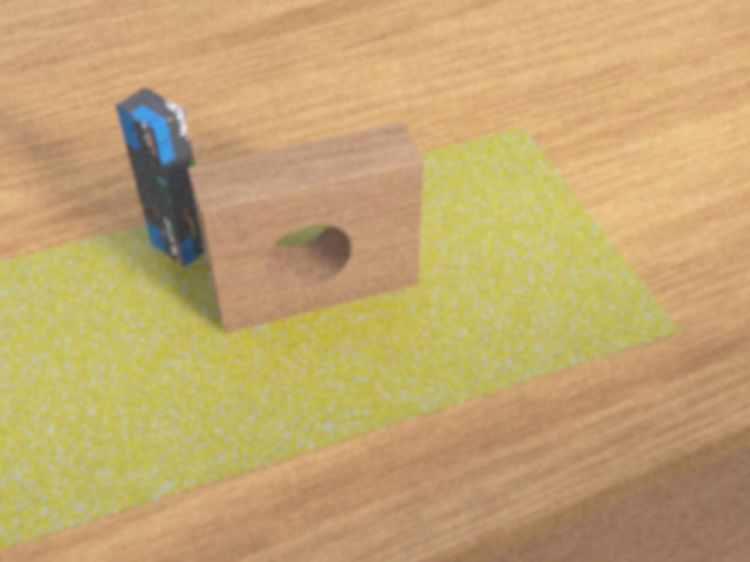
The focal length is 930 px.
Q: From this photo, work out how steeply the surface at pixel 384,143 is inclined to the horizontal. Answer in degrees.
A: 0°
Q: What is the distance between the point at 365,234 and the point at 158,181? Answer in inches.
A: 4.9 inches
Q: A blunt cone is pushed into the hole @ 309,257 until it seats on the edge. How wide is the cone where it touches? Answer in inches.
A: 2.0 inches
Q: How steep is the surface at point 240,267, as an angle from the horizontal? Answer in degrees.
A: 90°
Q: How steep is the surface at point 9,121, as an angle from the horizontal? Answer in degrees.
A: 0°
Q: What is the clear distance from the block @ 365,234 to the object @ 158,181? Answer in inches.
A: 1.1 inches
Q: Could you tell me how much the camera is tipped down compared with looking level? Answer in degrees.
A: 48°
